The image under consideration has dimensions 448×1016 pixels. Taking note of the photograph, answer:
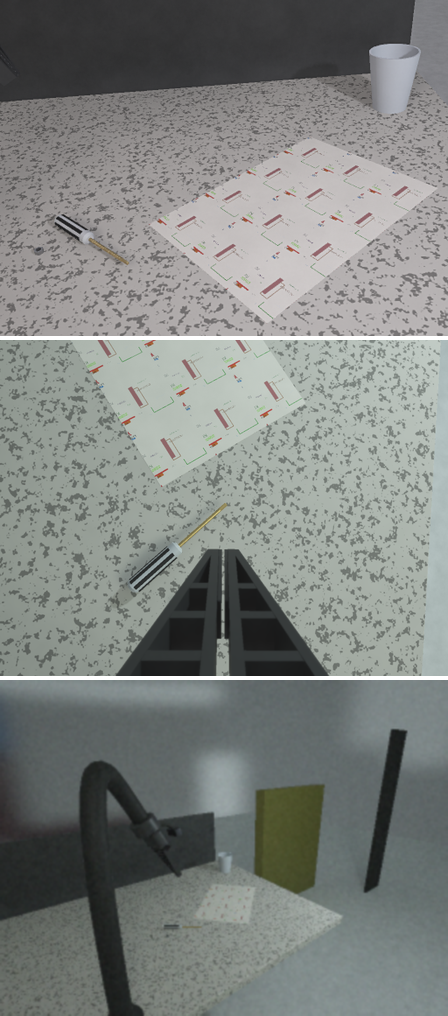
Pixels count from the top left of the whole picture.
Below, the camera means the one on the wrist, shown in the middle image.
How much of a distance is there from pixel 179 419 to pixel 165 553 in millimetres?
160

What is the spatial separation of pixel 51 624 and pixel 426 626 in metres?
1.256

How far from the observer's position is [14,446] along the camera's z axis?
0.340 metres

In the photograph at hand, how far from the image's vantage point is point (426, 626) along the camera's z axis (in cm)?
110.9

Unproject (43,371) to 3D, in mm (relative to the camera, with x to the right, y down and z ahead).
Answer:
(-213, -162, 356)

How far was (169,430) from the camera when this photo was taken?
36.0cm

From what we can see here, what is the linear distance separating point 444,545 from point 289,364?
113.6 centimetres

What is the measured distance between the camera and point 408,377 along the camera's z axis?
404mm

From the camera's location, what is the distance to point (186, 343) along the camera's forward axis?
1.244ft

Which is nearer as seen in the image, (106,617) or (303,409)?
(106,617)

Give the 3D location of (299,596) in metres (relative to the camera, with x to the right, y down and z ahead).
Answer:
(0.087, 0.102, 0.347)

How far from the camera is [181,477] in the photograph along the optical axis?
1.161ft

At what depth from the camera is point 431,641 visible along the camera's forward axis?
1.103m

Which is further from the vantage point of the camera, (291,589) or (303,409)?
(303,409)

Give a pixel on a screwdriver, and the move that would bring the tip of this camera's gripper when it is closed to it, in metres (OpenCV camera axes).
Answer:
[163, 559], offset (-0.064, 0.031, 0.196)

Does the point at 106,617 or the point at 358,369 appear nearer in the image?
the point at 106,617

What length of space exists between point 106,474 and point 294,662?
1.069 ft

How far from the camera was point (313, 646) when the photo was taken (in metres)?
0.340
